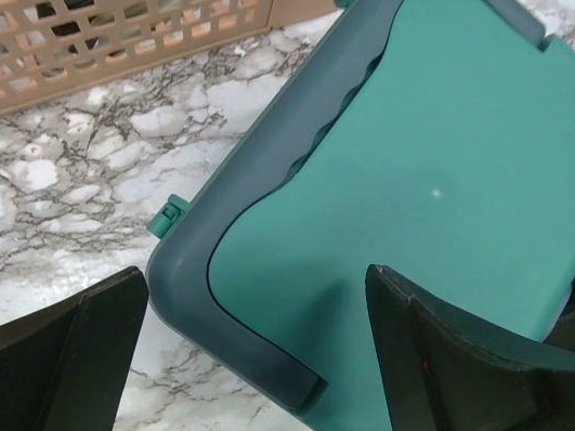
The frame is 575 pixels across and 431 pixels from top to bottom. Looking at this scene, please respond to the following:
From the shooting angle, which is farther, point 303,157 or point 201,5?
point 201,5

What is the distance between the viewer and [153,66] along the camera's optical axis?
0.311 meters

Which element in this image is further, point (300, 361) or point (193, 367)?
point (193, 367)

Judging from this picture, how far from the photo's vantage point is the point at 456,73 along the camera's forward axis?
184 mm

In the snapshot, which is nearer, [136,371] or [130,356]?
[130,356]

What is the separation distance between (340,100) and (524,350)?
0.121 meters

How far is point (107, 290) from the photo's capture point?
0.114m

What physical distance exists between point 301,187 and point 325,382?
2.89 inches

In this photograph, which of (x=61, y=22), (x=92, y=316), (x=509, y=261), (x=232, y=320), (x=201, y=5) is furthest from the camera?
(x=201, y=5)

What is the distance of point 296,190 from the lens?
0.164m

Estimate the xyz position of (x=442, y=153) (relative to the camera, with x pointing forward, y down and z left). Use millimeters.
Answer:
(178, -26, -64)

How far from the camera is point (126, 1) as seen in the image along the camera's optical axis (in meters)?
0.235

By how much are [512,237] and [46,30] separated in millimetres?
260

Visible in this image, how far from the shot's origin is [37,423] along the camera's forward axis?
0.079 metres

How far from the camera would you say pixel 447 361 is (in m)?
0.083

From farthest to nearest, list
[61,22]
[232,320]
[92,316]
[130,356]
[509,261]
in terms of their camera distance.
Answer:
[61,22]
[509,261]
[232,320]
[130,356]
[92,316]

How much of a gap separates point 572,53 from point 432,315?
172mm

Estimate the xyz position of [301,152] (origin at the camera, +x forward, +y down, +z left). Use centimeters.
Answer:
(16.6, -2.5, -0.5)

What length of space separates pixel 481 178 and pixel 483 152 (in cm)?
1.1

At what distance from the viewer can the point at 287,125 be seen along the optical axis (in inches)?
6.53

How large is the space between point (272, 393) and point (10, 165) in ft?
0.818

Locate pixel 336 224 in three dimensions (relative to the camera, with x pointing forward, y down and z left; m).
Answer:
(0.165, 0.004, -0.019)

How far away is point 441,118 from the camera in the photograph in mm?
180
